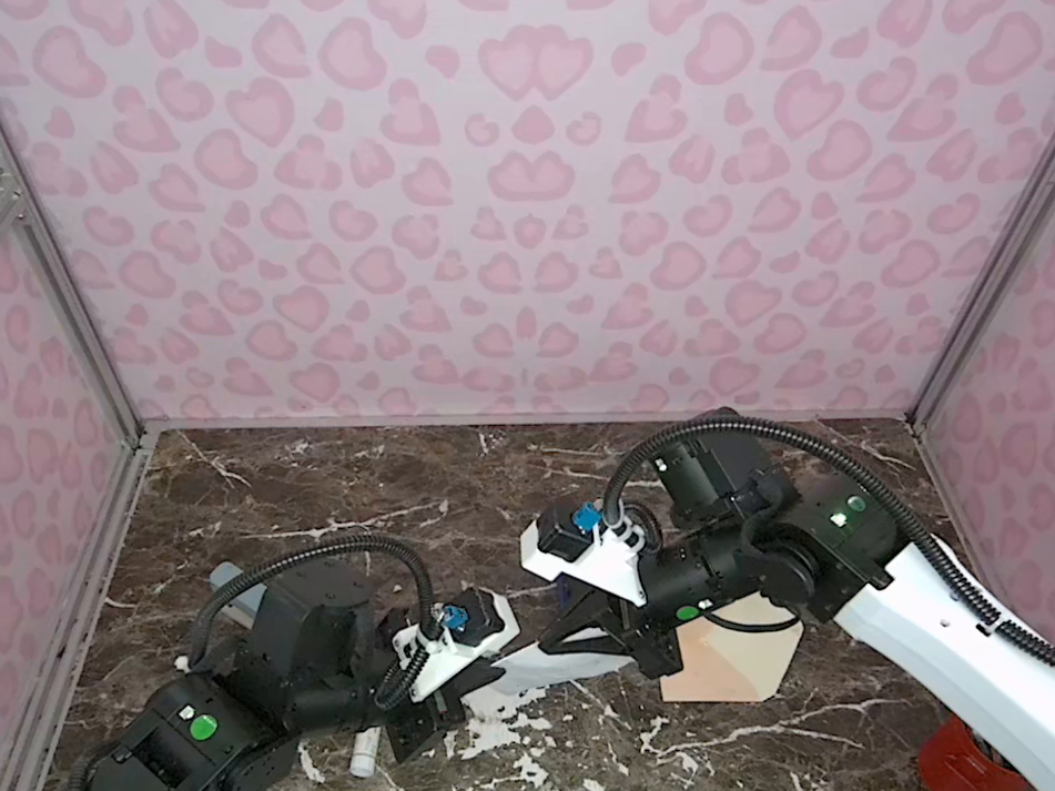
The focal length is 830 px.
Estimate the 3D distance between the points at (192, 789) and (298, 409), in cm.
85.1
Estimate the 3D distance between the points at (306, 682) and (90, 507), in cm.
80.2
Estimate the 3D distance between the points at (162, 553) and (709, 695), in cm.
71.3
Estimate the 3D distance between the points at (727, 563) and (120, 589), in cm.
79.8
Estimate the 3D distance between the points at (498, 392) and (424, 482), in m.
0.186
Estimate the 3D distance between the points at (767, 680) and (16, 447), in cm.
93.3
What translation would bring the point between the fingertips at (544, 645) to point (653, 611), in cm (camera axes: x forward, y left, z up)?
-7.2, -7.3, 3.7
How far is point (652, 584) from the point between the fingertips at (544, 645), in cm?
11.7
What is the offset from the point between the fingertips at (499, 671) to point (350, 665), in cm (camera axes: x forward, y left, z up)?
-10.3, 10.7, 2.7
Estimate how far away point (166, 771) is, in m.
0.476
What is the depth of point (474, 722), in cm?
93.3
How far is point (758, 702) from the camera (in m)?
0.943
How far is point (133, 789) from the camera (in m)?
0.470
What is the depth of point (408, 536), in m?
1.096
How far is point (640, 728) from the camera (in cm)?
92.9
